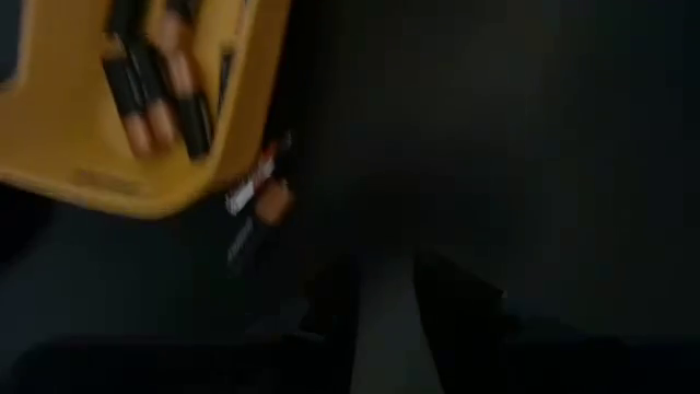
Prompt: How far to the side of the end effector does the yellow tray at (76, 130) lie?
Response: left 13.6 cm

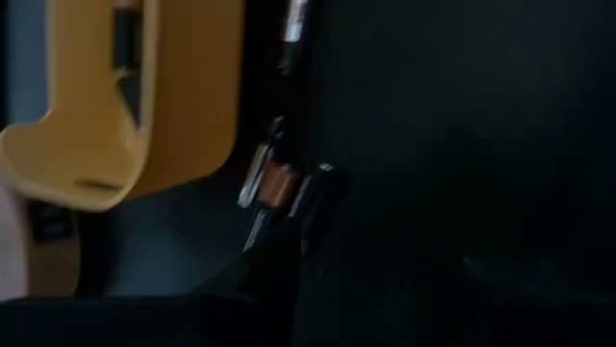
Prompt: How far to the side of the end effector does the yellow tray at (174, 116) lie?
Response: left 5.8 cm

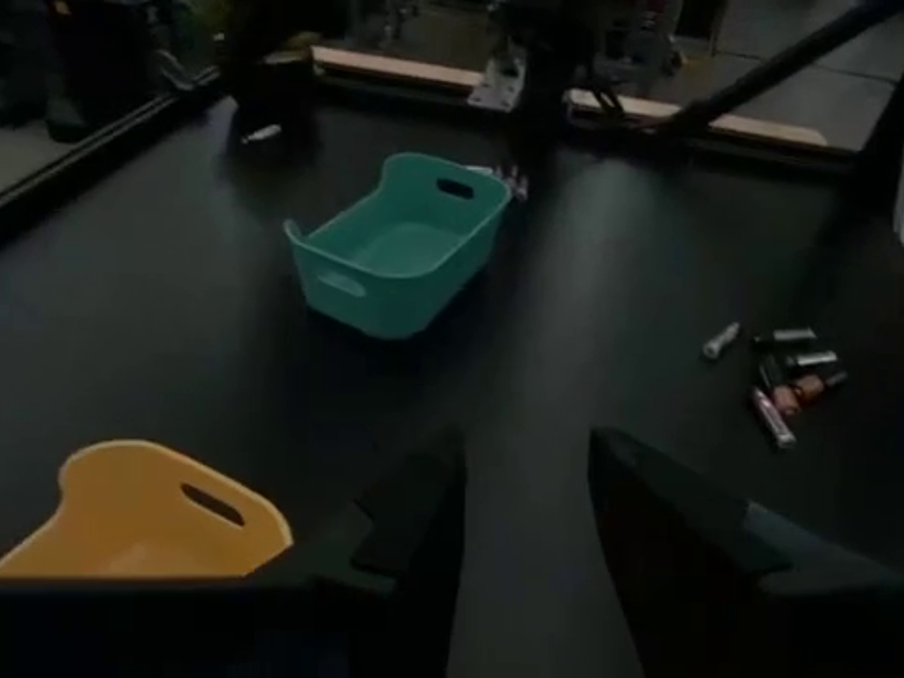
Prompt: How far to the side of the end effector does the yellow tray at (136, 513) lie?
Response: left 15.2 cm

